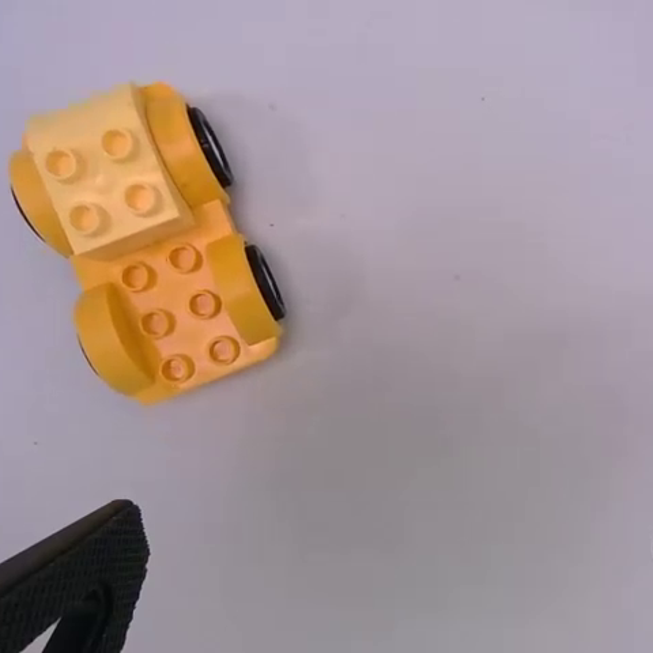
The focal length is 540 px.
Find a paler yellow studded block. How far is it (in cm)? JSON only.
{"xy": [120, 176], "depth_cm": 14.6}
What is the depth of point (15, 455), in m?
0.19
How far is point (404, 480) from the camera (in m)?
0.20
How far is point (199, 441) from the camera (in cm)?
19.2
